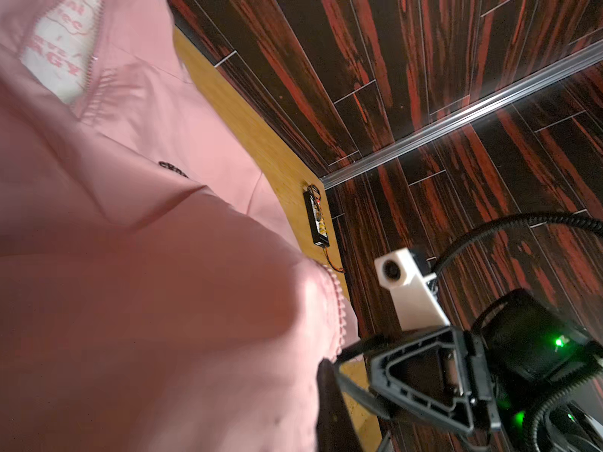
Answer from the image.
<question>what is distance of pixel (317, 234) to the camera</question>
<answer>63.9 centimetres.</answer>
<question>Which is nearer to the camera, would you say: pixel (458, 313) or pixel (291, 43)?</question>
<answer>Pixel (291, 43).</answer>
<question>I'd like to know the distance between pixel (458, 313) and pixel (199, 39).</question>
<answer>80.7 centimetres.</answer>
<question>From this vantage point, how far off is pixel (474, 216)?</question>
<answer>67.7 centimetres.</answer>
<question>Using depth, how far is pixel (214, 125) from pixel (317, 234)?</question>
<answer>36.3 centimetres.</answer>
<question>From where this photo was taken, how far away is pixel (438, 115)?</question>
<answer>75.4 centimetres.</answer>
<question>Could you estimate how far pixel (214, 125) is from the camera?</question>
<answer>35.1 centimetres.</answer>
